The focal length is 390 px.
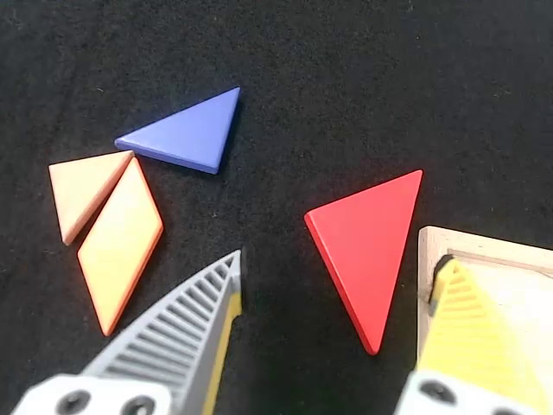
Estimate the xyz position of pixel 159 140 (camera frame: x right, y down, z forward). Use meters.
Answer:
(-0.051, -0.029, 0.186)

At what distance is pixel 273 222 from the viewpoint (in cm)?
18.7

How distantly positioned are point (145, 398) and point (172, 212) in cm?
11.6

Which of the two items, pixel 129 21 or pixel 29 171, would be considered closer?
pixel 29 171

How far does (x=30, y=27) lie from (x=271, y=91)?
129 millimetres

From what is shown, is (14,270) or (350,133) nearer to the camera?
(14,270)

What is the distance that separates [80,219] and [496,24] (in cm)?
28.8

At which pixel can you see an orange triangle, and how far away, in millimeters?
(83,186), 170 millimeters

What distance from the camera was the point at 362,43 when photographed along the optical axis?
0.241m

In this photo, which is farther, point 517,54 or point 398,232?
point 517,54

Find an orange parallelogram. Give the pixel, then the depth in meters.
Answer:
(121, 237), 0.165 meters

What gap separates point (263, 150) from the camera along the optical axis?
0.201 metres

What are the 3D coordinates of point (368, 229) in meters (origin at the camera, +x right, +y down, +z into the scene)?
(0.047, 0.012, 0.182)

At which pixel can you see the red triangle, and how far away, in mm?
(366, 237), 181 mm

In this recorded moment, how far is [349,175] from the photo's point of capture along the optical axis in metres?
0.205

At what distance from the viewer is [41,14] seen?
20.8 cm

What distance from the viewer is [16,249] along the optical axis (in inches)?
6.40

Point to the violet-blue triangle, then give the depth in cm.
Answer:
(187, 133), 19.0 cm

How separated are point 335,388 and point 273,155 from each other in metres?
0.111

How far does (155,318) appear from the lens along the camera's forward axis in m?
0.098

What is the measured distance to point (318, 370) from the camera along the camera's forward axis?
16.7 cm
